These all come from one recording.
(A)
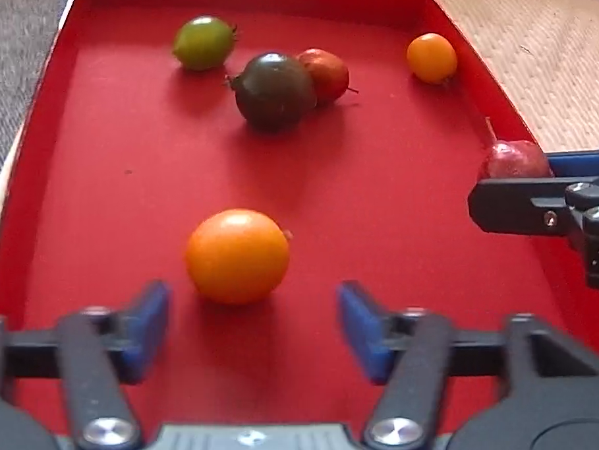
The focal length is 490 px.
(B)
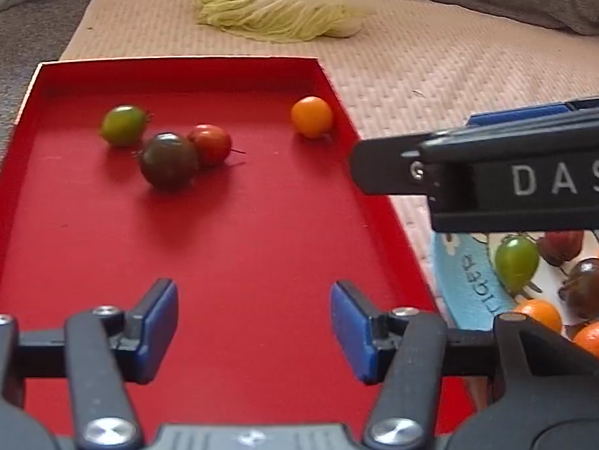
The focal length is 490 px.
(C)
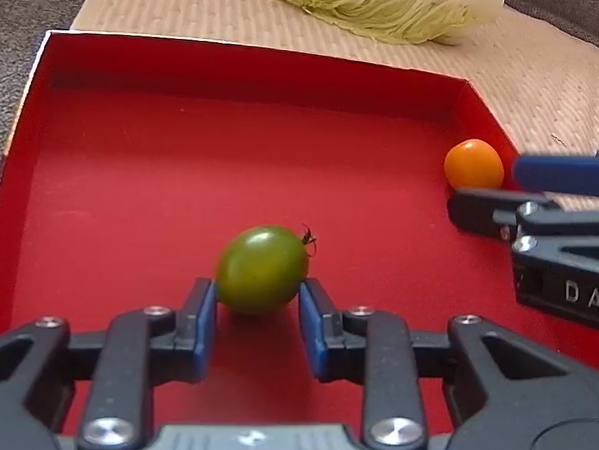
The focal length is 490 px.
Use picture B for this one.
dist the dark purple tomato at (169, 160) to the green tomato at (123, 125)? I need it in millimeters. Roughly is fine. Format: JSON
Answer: {"answer_mm": 57}
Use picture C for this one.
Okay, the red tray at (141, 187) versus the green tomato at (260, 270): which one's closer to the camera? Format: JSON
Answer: {"answer": "green tomato"}
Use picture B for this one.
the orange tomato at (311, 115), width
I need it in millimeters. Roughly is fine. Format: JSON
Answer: {"answer_mm": 33}
